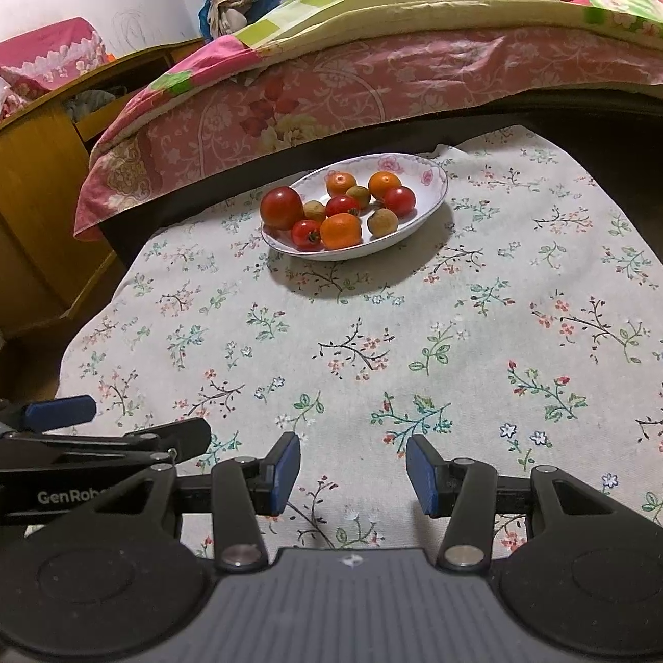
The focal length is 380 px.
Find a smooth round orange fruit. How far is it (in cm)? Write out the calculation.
Location: (341, 231)
Opposite edges: (319, 234), (361, 227)
Span in the image = sqrt((361 - 319)^2 + (234 - 227)^2) = 43 px
True span: about 3.6 cm
Depth = focal length * true span / span in the image = 380 * 3.6 / 43 = 31.8 cm
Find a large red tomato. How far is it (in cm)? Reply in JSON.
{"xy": [281, 205], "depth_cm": 32.6}
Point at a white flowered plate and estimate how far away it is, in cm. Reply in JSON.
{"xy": [417, 173], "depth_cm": 35.6}
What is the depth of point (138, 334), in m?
0.354
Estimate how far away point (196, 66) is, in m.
0.368
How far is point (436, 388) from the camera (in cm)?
22.5
